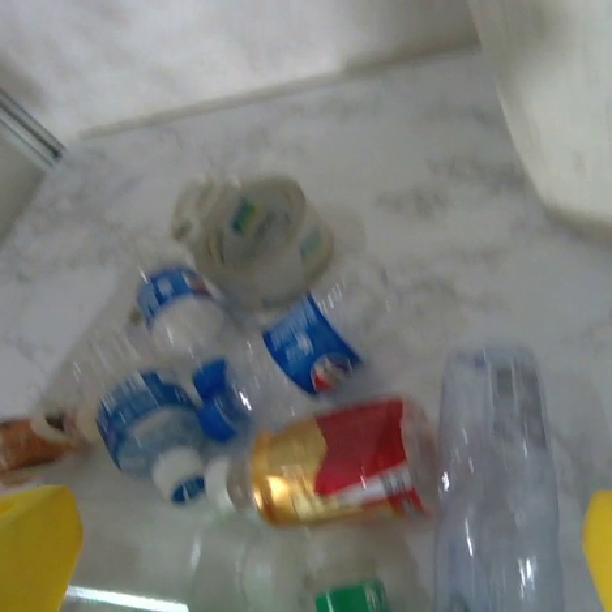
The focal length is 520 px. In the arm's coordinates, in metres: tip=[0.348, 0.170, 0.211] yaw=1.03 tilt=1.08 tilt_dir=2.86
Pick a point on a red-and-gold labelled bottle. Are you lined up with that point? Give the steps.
Red-and-gold labelled bottle: pixel (359, 459)
Spot straight below the gripper: (512, 606)
Gap right in the picture ≈ -0.051 m
Gap up in the picture ≈ 0.060 m
Picture right, in the arm's axes = (cos(yaw), sin(yaw)) = (cos(1.03), sin(1.03)) = (0.515, 0.857)
Picture up, in the arm's axes = (-sin(yaw), cos(yaw)) = (-0.857, 0.515)
Move = gap right × picture right + gap up × picture up = -0.051 × (0.515, 0.857) + 0.060 × (-0.857, 0.515) = (-0.078, -0.013) m
Target = tip + move = (0.348, 0.170) + (-0.078, -0.013) = (0.270, 0.157) m
Length of the move = √((-0.078)² + (-0.013)²) = 0.079 m
Lined up (within 0.02 m)? 0.079 ≥ 0.02, so no
